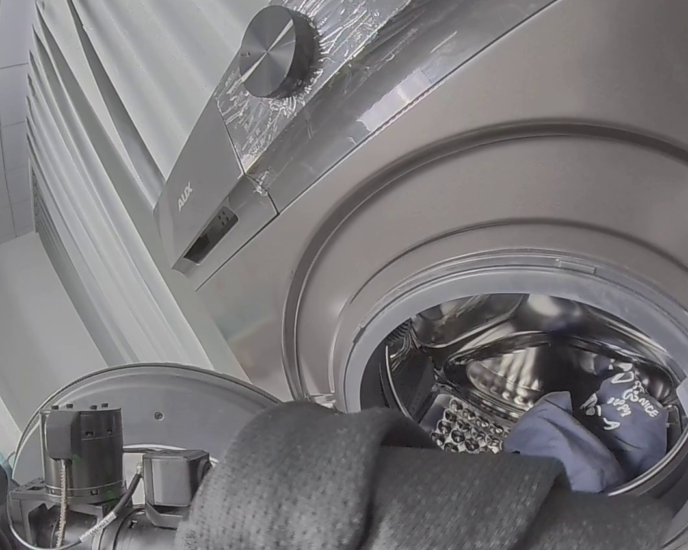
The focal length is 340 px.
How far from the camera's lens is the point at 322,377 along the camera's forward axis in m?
0.343

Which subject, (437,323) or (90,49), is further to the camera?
(90,49)

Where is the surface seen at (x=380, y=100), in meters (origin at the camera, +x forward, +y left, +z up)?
(0.186, -0.023, 0.100)

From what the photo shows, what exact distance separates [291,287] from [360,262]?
79mm

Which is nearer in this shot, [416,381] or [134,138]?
[416,381]

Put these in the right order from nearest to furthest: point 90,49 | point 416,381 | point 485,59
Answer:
1. point 485,59
2. point 416,381
3. point 90,49

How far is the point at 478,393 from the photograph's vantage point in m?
0.596

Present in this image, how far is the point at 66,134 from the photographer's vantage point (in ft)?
4.309

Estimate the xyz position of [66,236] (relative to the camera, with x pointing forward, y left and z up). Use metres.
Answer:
(1.901, 1.937, 0.328)

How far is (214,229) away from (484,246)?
9.49 inches

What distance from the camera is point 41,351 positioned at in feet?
8.543

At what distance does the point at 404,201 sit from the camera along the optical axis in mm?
216

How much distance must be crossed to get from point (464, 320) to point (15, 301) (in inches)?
169.40

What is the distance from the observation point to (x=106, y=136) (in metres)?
1.226

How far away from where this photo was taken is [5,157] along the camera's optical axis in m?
2.033

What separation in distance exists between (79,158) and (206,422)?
1.689 meters

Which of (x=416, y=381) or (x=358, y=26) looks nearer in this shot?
(x=358, y=26)

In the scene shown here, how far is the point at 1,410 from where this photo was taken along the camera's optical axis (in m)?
1.715

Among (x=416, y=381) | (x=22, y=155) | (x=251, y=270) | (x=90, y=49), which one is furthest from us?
(x=22, y=155)

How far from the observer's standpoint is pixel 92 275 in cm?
181.0

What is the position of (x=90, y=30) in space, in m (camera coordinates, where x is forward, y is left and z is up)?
(1.110, 1.104, 1.194)

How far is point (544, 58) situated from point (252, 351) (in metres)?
0.375

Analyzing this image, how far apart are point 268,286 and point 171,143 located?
42.96 inches
